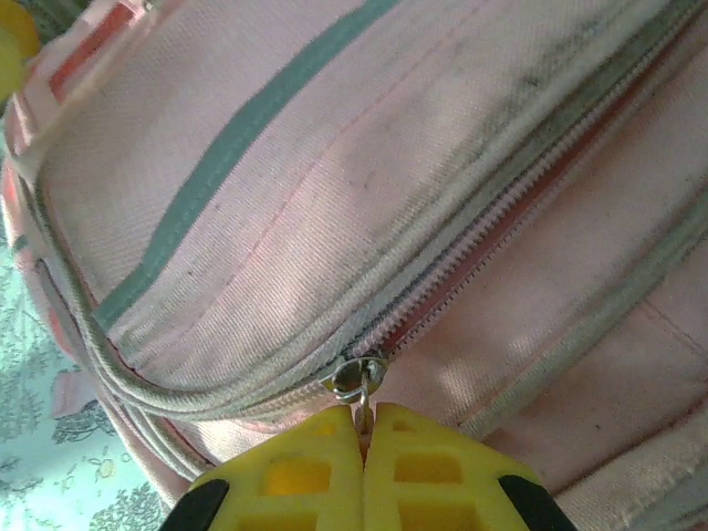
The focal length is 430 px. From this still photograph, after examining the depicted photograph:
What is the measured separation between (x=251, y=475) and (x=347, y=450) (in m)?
0.02

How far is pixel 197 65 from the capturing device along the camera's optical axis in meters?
0.15

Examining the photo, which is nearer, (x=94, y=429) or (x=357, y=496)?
(x=357, y=496)

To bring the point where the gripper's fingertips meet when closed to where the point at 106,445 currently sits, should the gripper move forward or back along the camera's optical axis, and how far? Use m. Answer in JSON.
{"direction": "forward", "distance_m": 0.144}

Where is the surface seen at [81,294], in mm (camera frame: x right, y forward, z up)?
(-87, 134, -9)

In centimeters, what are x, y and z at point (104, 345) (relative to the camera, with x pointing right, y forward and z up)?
(-7.1, 12.1, -2.3)

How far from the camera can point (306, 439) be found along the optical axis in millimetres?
76

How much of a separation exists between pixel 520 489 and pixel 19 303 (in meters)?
0.37

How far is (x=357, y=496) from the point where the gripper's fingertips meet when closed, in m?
0.03

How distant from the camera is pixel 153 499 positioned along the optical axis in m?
0.21

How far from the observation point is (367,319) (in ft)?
0.30

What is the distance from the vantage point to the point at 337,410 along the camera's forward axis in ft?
0.28

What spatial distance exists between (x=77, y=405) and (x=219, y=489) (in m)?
0.25

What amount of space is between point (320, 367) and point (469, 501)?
0.04 m

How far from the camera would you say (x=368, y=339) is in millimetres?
91

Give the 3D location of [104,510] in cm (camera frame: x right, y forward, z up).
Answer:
(-13.1, 22.1, -12.7)

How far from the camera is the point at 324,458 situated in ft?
0.23

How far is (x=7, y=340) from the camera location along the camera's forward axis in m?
0.30

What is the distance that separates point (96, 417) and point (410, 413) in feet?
0.77

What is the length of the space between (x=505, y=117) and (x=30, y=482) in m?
0.31

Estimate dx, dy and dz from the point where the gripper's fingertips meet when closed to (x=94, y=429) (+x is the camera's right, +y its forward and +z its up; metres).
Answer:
(-0.151, 0.151, -0.059)

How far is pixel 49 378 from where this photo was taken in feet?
0.90
